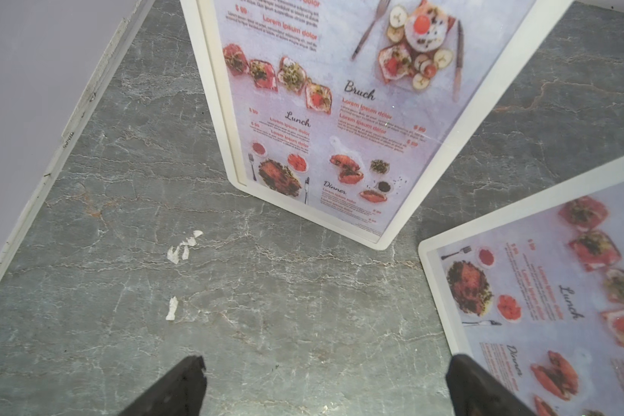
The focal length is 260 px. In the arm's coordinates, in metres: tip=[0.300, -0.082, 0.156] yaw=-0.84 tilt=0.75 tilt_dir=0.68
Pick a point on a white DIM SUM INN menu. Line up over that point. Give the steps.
White DIM SUM INN menu: pixel (557, 283)
Spot straight below the gripper: (312, 332)
Error right in the picture: about 0.136 m
Error up in the picture: about 0.032 m
Picture right, in the arm's axes = (cos(yaw), sin(yaw)) = (cos(-0.84), sin(-0.84)) = (0.667, -0.745)
Picture up, in the arm's axes = (-sin(yaw), cos(yaw)) = (0.745, 0.667)
Move = error right * picture right + error up * picture up = 0.136 * (0.667, -0.745) + 0.032 * (0.745, 0.667) = (0.115, -0.080) m
New position = tip + move = (0.300, -0.082) + (0.115, -0.080) = (0.415, -0.162) m
Distance to move = sqrt(0.115^2 + (-0.080)^2) = 0.140 m
Already lined up (within 0.02 m)? 0.140 >= 0.02, so no
